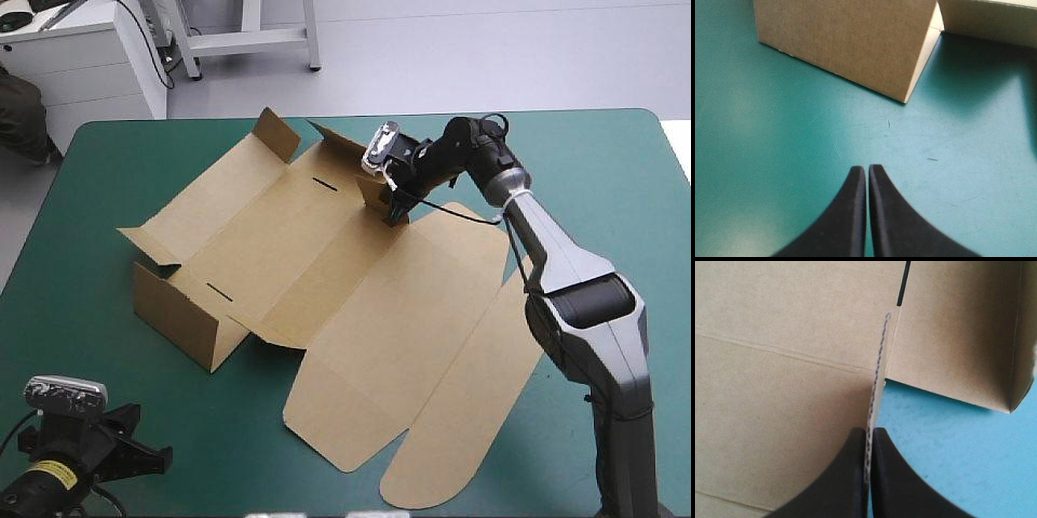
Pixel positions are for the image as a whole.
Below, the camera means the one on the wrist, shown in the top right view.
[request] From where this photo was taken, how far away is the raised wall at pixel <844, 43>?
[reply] ~25.0 cm
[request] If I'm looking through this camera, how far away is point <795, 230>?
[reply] ~21.6 cm
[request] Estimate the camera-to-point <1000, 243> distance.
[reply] ~21.0 cm
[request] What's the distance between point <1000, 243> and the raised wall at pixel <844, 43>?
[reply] ~21.3 cm
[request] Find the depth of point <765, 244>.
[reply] ~21.2 cm
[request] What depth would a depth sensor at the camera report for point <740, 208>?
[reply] ~22.4 cm
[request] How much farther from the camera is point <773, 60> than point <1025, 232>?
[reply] ~7.8 cm
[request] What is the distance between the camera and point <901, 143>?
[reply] ~24.8 cm
